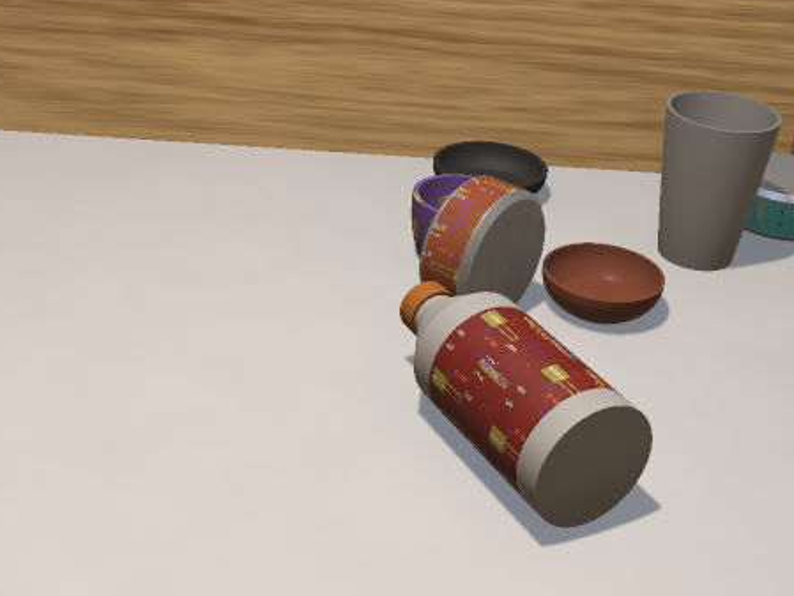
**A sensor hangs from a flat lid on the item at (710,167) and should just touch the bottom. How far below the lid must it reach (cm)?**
9.9 centimeters

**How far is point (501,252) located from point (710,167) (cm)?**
16.0 centimeters

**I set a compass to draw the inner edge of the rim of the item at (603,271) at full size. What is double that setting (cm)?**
7.1 centimeters

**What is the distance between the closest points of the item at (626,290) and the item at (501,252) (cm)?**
0.4 centimeters

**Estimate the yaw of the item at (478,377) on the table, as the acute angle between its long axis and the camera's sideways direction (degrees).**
61 degrees

